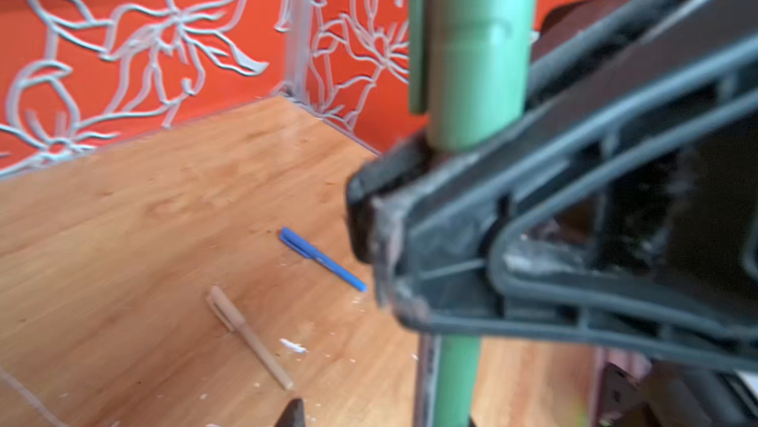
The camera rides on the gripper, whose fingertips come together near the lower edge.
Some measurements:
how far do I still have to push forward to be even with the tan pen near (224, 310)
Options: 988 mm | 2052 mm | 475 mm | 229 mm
229 mm
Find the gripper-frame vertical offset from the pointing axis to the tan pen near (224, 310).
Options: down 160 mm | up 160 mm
down 160 mm
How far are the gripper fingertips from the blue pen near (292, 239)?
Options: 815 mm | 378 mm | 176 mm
378 mm
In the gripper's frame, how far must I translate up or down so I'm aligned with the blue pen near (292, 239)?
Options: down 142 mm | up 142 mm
down 142 mm
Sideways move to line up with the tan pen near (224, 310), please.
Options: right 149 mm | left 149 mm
left 149 mm
